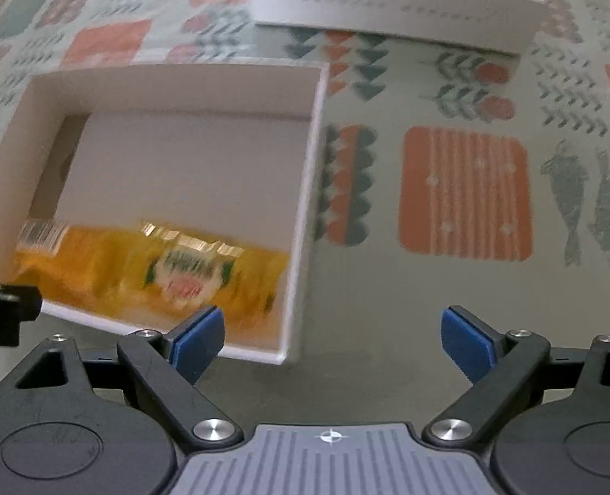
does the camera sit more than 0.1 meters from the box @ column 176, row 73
yes

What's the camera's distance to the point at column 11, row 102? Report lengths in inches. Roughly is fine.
Estimated at 13 inches.

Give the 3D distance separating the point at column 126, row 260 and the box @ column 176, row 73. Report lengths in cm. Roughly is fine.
13 centimeters or so.

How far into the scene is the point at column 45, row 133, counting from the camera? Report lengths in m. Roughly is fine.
The point at column 45, row 133 sits about 0.29 meters away.

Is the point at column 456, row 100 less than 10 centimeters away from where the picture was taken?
no

